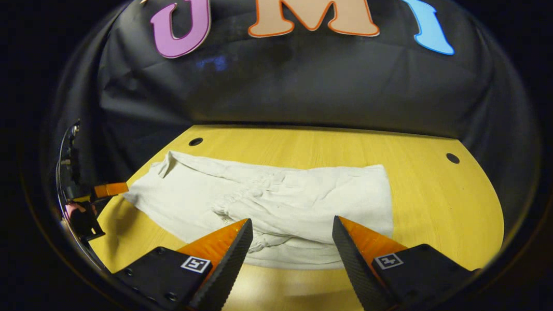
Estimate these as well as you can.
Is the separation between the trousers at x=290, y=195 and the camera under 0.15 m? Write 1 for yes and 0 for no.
0
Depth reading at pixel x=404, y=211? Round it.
0.24 m
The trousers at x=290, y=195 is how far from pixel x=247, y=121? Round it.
0.38 m
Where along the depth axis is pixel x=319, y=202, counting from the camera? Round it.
0.29 m
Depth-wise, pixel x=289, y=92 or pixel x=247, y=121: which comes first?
pixel x=289, y=92
